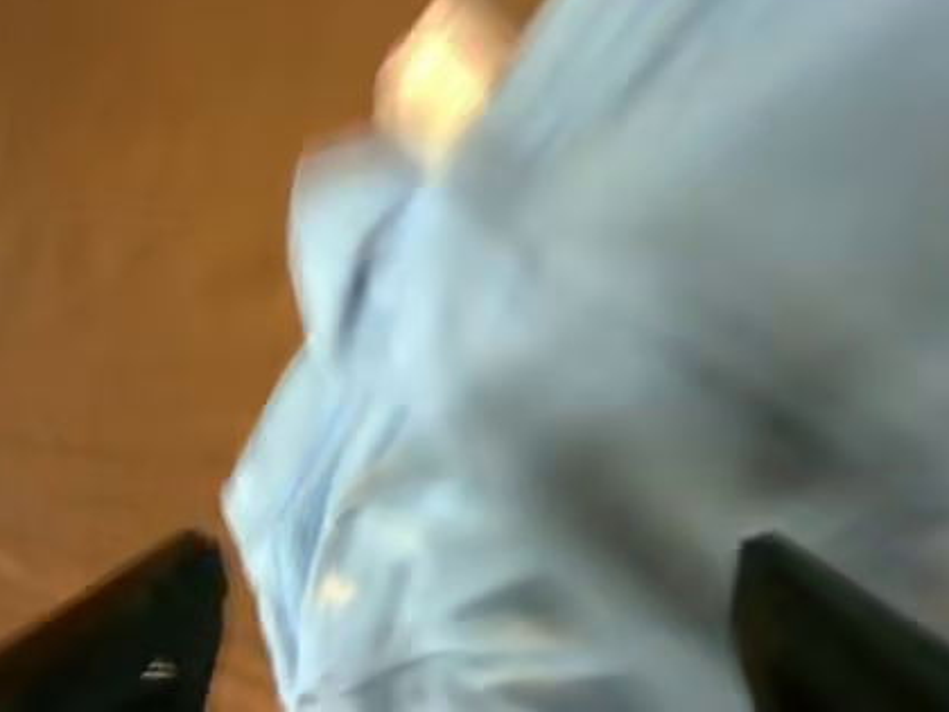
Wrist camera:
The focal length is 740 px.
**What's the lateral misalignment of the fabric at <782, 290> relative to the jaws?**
Right: 58 mm

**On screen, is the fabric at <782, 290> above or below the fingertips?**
Above

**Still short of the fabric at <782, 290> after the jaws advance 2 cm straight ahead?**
Yes

